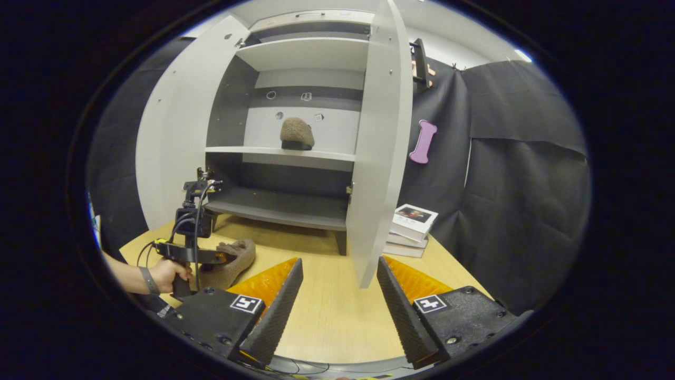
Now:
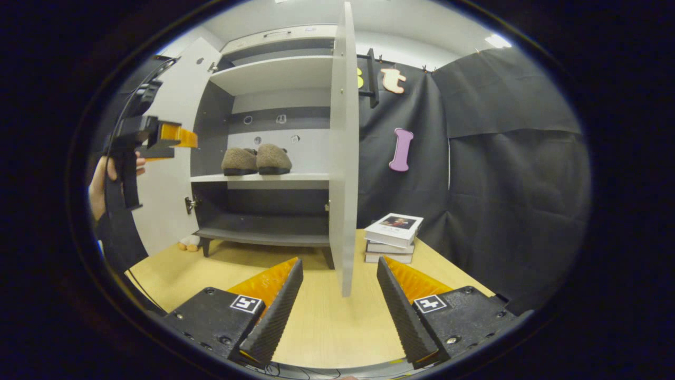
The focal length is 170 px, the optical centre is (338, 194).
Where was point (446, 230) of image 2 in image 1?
[455, 229]
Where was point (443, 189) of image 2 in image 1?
[458, 187]
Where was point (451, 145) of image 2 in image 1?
[472, 145]
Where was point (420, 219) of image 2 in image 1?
[435, 214]
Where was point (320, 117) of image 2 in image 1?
[347, 99]
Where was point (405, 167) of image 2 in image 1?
[425, 159]
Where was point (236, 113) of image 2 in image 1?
[259, 87]
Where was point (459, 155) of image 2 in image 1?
[479, 156]
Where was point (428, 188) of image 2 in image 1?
[444, 184]
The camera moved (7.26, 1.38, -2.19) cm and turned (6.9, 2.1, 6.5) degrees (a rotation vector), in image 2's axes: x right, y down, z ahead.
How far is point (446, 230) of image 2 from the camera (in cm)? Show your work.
In image 1: (455, 229)
Lens distortion: too large to triangulate
Depth ≈ 121.1 cm
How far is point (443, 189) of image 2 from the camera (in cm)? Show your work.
In image 1: (458, 187)
Lens distortion: too large to triangulate
Depth ≈ 123.2 cm
